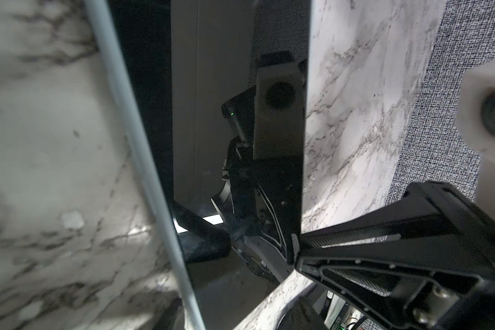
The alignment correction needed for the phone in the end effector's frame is four millimetres left and forty-three millimetres up.
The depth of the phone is ninety-five millimetres.
